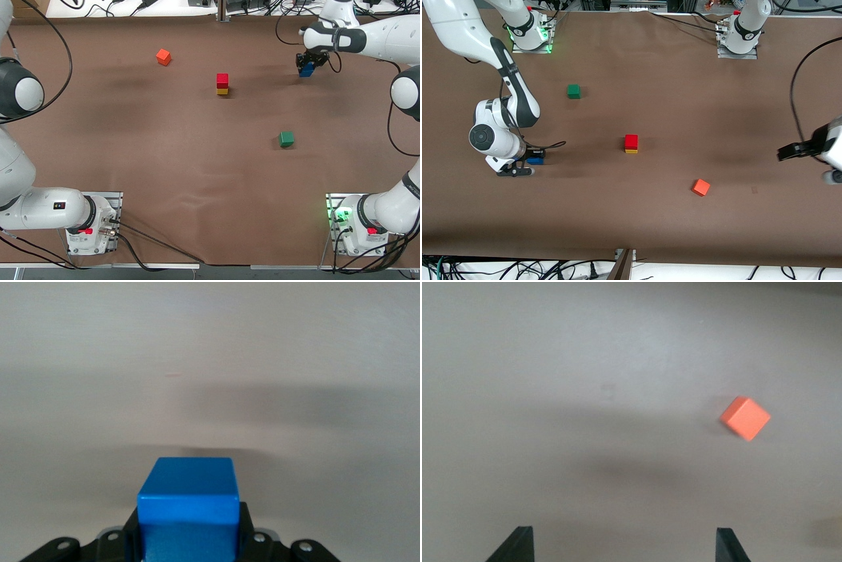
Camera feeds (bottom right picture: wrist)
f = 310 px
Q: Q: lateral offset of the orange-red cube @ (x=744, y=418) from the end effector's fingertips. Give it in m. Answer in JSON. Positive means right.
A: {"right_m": 0.167}
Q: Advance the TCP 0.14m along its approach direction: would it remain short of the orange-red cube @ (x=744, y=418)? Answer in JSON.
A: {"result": true}
